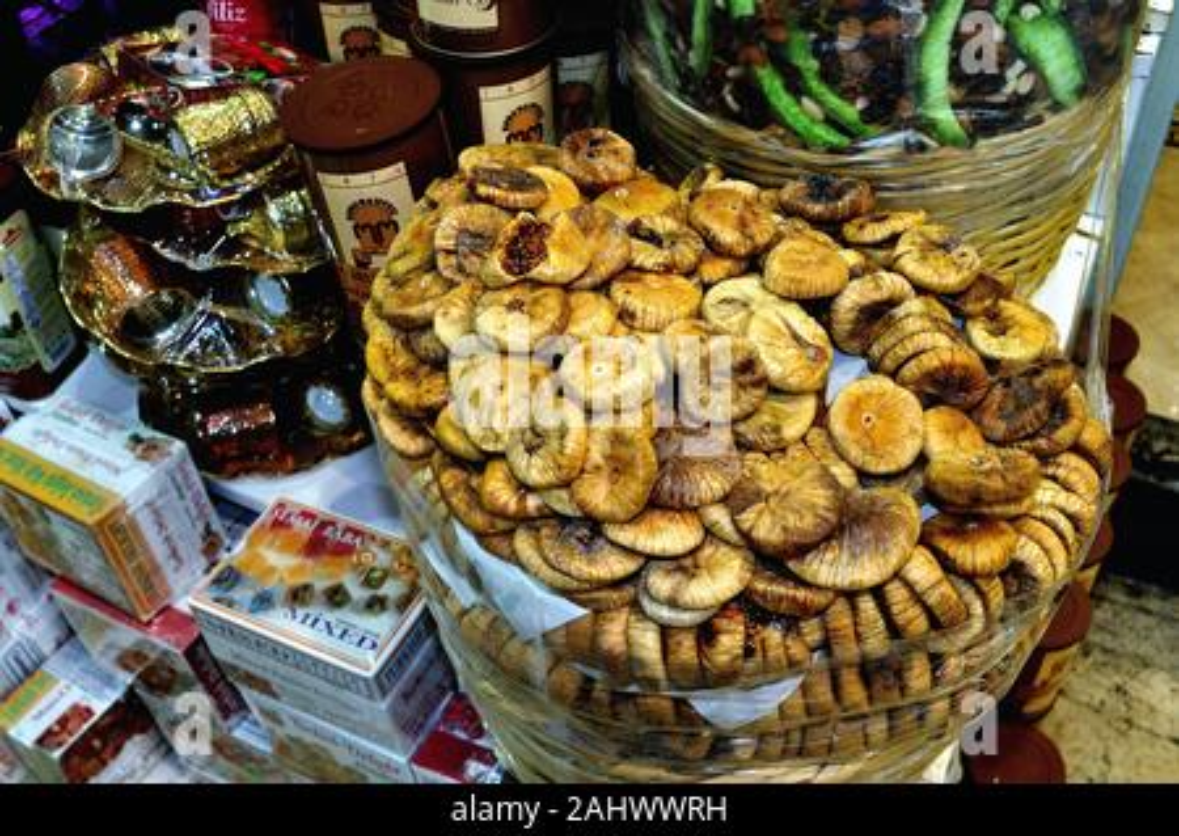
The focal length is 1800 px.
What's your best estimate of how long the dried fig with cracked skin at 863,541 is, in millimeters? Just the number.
62

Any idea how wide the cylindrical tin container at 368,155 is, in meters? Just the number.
0.094

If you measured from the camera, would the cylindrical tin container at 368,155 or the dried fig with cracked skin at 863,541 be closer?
dried fig with cracked skin

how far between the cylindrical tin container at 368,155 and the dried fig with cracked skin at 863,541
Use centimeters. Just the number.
39.1

